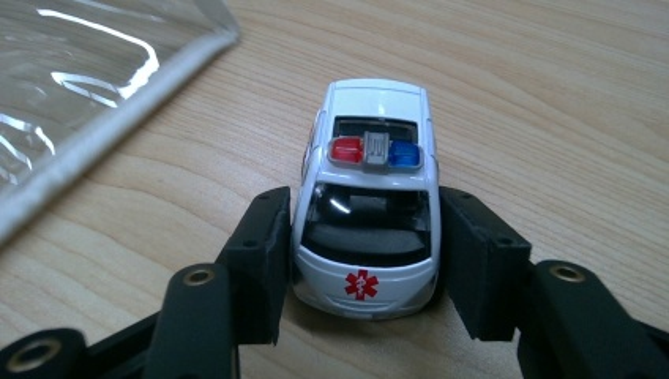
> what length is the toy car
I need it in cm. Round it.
Roughly 6 centimeters.
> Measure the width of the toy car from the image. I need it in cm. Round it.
3 centimeters
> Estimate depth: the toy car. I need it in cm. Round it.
Roughly 8 centimeters.
